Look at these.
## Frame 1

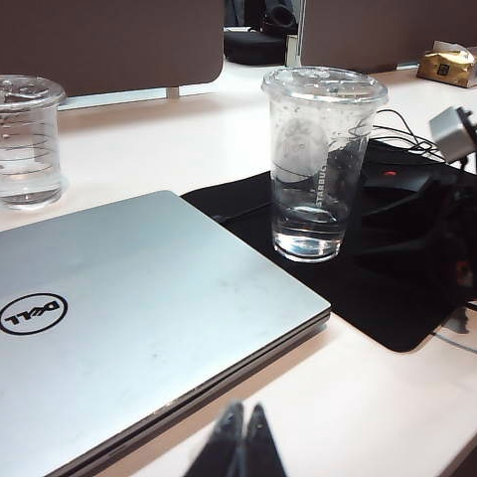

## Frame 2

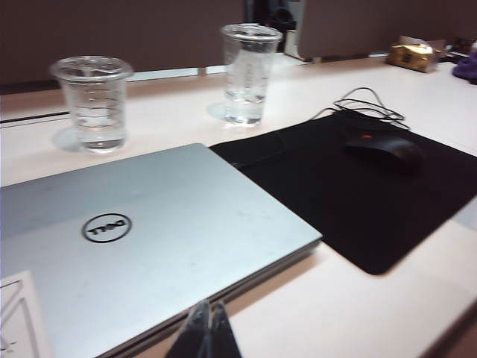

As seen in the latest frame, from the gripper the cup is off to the left.
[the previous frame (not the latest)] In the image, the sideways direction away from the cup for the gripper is left.
